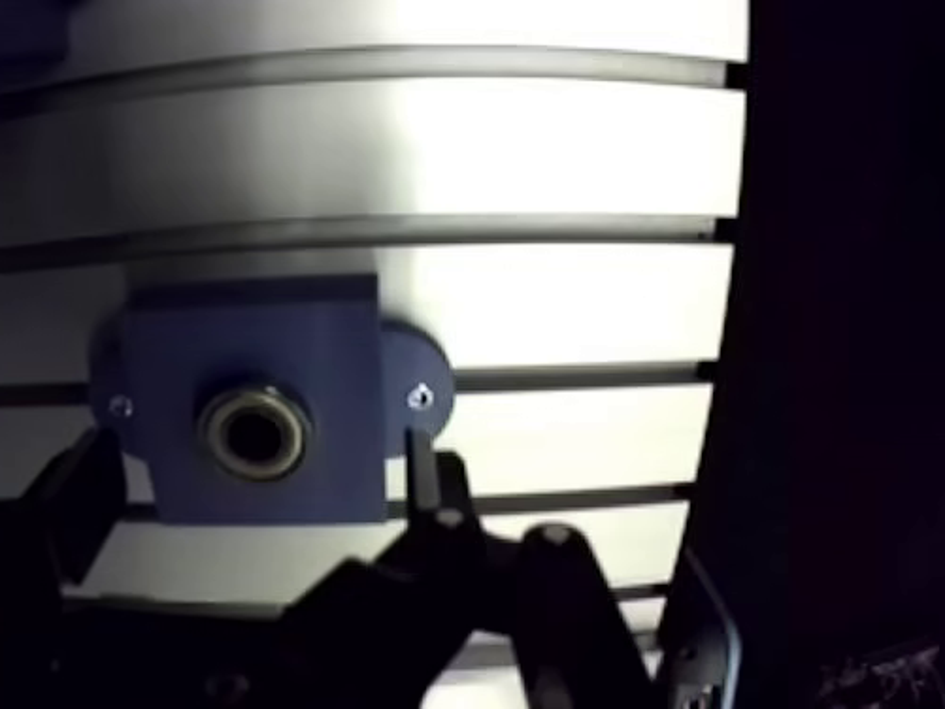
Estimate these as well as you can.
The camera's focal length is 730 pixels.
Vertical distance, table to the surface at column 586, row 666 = 14 centimetres
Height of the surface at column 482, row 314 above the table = 0 centimetres
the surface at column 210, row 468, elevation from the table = 3 centimetres
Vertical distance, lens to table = 21 centimetres
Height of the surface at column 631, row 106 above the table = 0 centimetres
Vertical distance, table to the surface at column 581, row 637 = 14 centimetres
